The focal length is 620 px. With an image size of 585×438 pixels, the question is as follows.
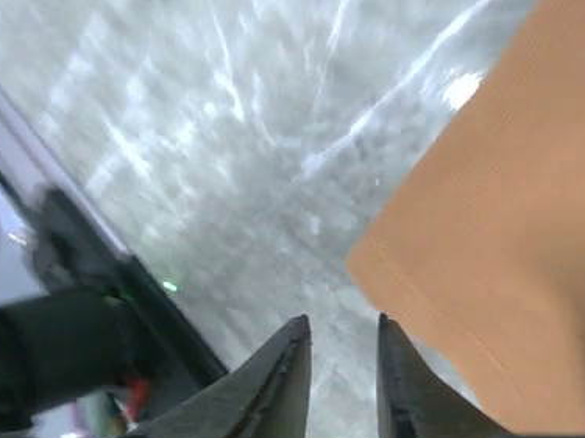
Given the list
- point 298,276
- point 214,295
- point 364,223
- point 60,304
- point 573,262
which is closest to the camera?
point 573,262

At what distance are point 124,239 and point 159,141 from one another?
0.235 ft

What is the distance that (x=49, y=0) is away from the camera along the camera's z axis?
377 mm

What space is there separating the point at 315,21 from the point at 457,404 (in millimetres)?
185

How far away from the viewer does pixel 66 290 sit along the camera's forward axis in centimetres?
35.1

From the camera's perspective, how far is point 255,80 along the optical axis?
10.60 inches

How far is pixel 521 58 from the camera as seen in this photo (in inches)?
7.33

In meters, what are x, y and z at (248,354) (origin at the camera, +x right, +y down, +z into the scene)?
(-0.021, 0.067, 0.304)

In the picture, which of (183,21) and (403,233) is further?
(183,21)

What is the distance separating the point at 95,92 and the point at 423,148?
0.21 metres

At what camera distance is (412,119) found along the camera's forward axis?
0.714 feet

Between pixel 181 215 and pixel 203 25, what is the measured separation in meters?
0.09

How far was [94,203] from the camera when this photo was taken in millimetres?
380

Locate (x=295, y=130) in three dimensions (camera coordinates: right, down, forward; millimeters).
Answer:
(2, -37, 258)

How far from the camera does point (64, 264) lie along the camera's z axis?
390 mm

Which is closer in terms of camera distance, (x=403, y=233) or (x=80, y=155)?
(x=403, y=233)

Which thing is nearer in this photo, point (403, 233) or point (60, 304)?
point (403, 233)

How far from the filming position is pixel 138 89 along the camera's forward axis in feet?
1.08

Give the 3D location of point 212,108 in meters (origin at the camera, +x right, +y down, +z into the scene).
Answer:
(-0.036, -0.051, 0.292)

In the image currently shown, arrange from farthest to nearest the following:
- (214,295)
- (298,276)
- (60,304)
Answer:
(60,304) → (214,295) → (298,276)

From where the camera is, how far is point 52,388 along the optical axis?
0.32 metres

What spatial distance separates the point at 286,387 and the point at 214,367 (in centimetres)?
21.3

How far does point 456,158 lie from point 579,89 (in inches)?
1.83
